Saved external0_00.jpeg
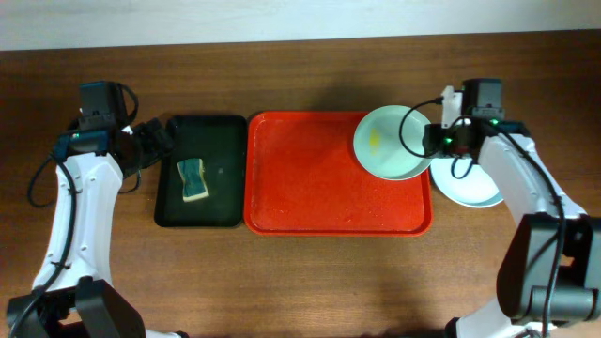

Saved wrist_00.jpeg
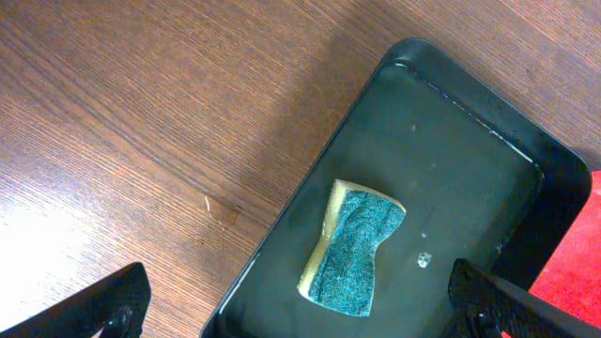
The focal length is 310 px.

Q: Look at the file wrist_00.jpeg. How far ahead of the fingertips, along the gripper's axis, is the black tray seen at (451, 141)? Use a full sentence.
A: Measured along the approach axis, the fingertips are short of the black tray seen at (451, 141) by 0.167 m.
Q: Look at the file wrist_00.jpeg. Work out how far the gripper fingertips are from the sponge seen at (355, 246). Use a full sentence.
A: From the end effector fingertips to the sponge seen at (355, 246) it is 0.132 m.
